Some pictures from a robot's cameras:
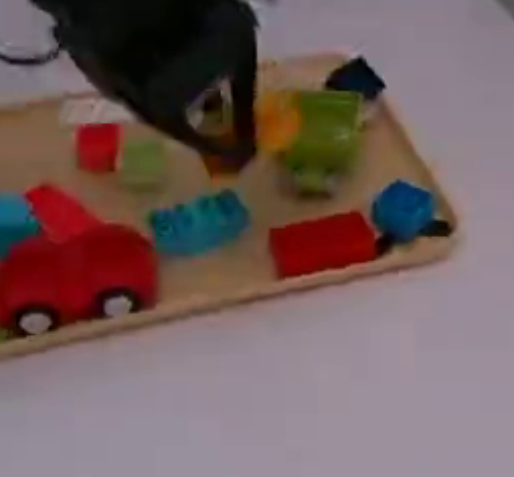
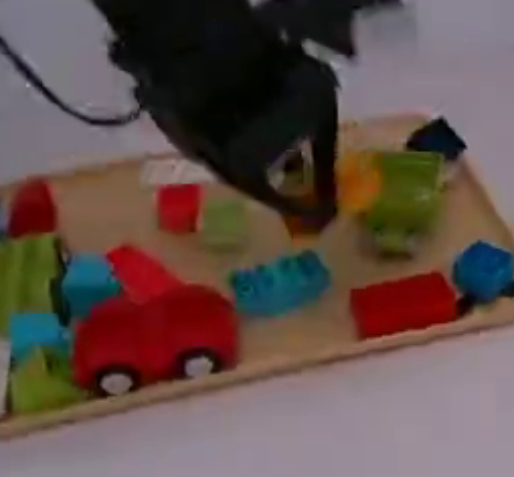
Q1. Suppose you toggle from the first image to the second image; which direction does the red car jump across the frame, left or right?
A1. right

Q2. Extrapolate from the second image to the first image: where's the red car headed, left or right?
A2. left

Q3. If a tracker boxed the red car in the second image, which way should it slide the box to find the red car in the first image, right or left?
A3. left

